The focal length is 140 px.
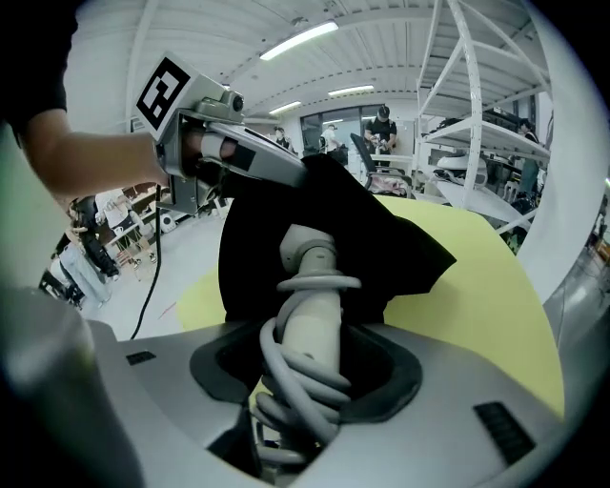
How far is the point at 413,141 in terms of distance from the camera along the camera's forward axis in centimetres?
342.3

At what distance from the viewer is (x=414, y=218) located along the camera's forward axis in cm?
33.8

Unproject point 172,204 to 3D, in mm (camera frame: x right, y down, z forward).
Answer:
(-152, -47, 128)

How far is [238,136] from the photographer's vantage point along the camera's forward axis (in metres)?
0.093

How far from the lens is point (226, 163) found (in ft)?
0.349

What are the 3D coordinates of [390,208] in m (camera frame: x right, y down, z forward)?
(0.265, -0.115, 0.405)

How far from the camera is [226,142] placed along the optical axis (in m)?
0.095

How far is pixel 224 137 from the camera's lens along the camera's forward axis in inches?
3.65

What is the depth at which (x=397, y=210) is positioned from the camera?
1.278ft

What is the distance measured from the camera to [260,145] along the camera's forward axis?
10.2 cm

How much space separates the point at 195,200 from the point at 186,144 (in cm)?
6.1

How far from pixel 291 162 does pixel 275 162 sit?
0.013 meters

